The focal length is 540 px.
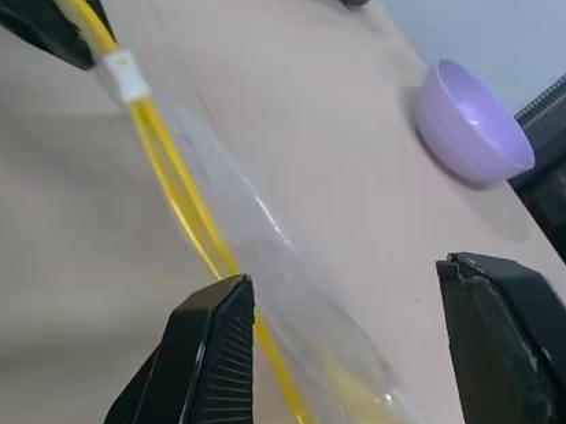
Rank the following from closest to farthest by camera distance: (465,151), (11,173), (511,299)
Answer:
(511,299), (11,173), (465,151)

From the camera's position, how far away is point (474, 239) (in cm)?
44.8

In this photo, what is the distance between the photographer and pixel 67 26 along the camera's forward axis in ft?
0.510

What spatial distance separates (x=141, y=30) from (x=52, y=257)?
170mm

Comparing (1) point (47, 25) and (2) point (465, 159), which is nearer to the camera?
(1) point (47, 25)

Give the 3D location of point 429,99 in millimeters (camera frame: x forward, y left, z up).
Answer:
(463, -126, 96)

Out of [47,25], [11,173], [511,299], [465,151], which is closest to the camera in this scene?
[511,299]

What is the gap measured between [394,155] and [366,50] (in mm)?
149

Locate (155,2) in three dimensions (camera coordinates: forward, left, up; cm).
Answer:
(35.1, 8.0, 13.2)

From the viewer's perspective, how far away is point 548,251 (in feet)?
1.787

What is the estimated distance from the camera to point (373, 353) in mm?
284

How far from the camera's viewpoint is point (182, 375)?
6.9 cm

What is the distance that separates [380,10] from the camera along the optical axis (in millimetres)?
640

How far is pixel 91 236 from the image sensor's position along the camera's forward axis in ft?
0.716

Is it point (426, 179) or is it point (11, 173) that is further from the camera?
point (426, 179)

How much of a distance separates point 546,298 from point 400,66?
0.532 meters

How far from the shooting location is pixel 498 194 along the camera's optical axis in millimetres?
537

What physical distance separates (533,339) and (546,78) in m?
0.734

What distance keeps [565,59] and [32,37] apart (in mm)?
697

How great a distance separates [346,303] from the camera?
0.960 feet

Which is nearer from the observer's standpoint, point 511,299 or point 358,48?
point 511,299

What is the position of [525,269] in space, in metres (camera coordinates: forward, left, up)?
(0.080, -0.037, -0.009)
